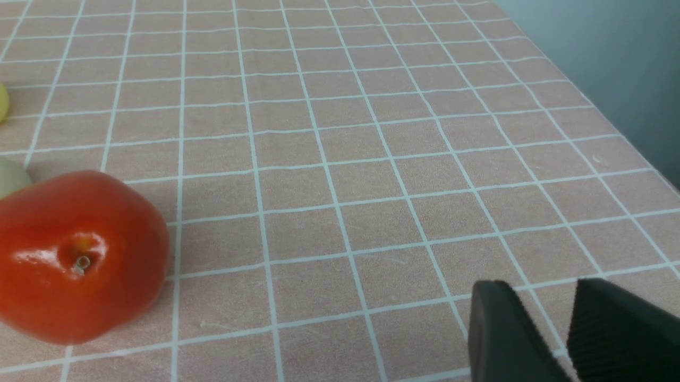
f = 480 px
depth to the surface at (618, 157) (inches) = 13
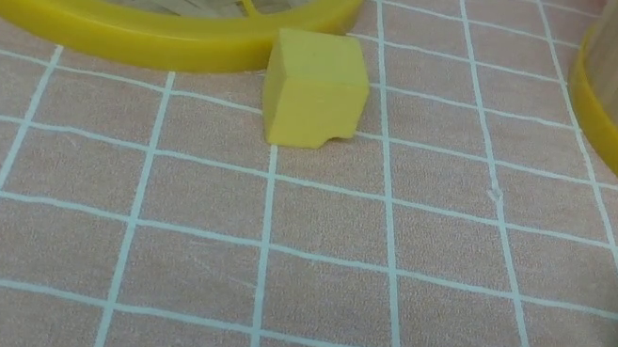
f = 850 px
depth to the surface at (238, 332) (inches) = 11
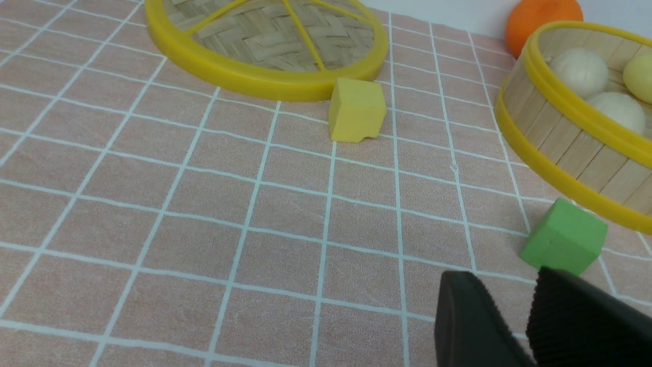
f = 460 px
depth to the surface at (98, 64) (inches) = 14
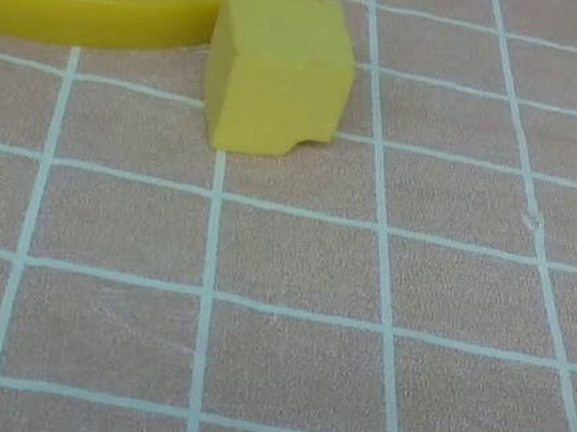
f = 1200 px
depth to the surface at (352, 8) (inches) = 17
